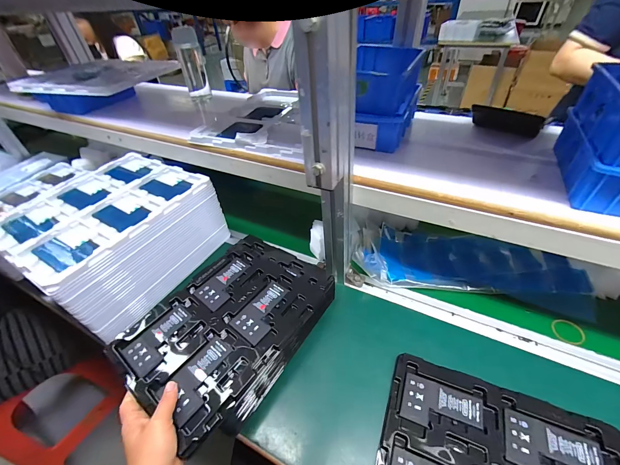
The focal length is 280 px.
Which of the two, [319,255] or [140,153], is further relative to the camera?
[140,153]

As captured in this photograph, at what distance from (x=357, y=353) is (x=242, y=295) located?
8.92 inches

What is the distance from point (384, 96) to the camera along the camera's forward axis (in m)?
0.435

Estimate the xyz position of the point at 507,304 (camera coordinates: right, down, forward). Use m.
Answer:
(0.364, 0.133, 0.514)

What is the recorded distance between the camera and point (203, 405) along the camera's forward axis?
36.1cm

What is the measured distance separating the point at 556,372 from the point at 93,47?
222.0 centimetres

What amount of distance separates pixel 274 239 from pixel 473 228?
1.480ft

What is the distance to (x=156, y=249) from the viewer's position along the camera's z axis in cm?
53.2

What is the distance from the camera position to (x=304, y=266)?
52.7 centimetres

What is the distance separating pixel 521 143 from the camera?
0.492m

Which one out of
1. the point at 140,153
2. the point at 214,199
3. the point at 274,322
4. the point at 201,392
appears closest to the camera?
the point at 201,392

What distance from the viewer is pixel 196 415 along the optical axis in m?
0.356

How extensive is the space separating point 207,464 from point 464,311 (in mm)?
511

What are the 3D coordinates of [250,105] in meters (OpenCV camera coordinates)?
(-0.146, -0.311, 0.684)

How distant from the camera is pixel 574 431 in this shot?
360 millimetres

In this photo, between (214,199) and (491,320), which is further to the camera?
(214,199)

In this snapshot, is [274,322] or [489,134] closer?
[274,322]

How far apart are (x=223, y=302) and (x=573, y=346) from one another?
1.884 ft

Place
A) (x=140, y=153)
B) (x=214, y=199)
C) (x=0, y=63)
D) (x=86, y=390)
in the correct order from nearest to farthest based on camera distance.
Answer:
(x=214, y=199) → (x=140, y=153) → (x=0, y=63) → (x=86, y=390)

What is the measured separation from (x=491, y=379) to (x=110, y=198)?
75.1 cm

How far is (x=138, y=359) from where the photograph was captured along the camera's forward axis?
411 millimetres

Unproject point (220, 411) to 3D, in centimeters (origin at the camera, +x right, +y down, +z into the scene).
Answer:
(-11.4, 22.7, 35.3)

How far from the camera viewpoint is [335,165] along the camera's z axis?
362 mm
